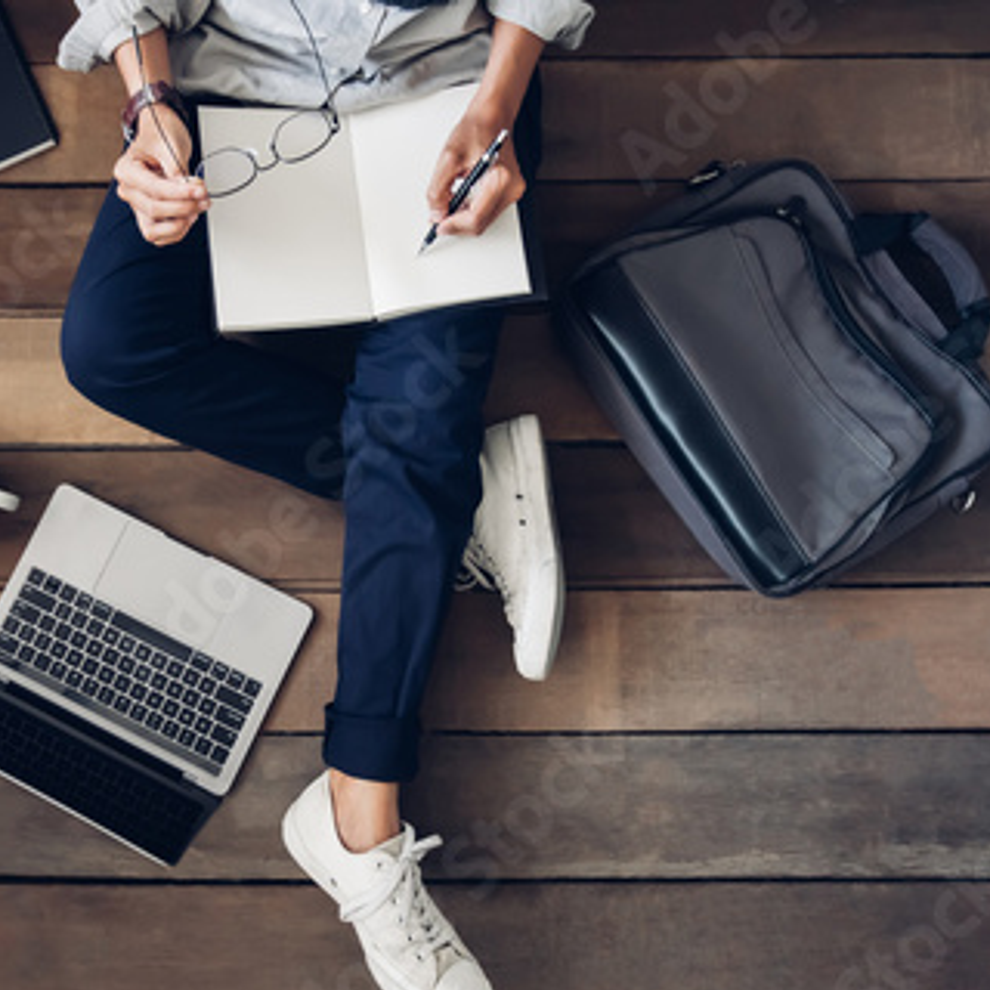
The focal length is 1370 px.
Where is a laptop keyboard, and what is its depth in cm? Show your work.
Pixel: (125, 669)
Endpoints: (10, 611), (239, 731)
Apparent size = sqrt((239 - 10)^2 + (731 - 611)^2) = 259 px
Actual size: about 27.3 cm
Depth = focal length * actual size / apparent size = 1370 * 27.3 / 259 = 144.4 cm
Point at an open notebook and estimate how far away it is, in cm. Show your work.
Pixel: (351, 224)
Endpoints: (211, 227), (518, 224)
Apparent size = sqrt((518 - 211)^2 + (227 - 224)^2) = 307 px
Actual size: about 28.2 cm
Depth = focal length * actual size / apparent size = 1370 * 28.2 / 307 = 125.8 cm
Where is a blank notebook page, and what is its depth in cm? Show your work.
Pixel: (406, 215)
Endpoints: (388, 106), (459, 301)
Apparent size = sqrt((459 - 388)^2 + (301 - 106)^2) = 208 px
Actual size: about 19.2 cm
Depth = focal length * actual size / apparent size = 1370 * 19.2 / 208 = 126.5 cm
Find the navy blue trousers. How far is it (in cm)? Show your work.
Pixel: (310, 447)
Endpoints: (106, 199), (440, 626)
Apparent size = sqrt((440 - 106)^2 + (626 - 199)^2) = 542 px
Actual size: about 53.9 cm
Depth = focal length * actual size / apparent size = 1370 * 53.9 / 542 = 136.2 cm
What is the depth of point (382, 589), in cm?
135.8
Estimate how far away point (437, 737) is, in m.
1.485
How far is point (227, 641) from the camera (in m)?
1.465
